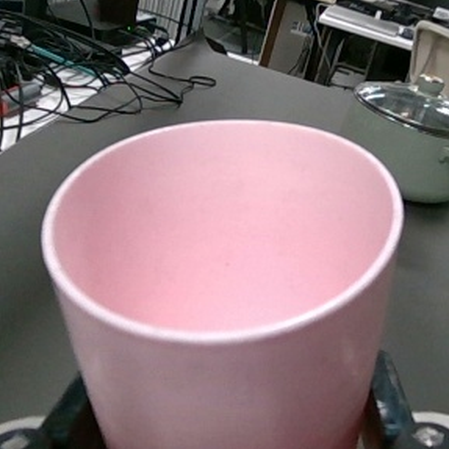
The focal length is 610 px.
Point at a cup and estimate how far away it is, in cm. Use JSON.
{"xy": [226, 294], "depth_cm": 16.6}
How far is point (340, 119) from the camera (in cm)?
132.3
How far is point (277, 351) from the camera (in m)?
0.092
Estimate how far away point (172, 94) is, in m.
1.183
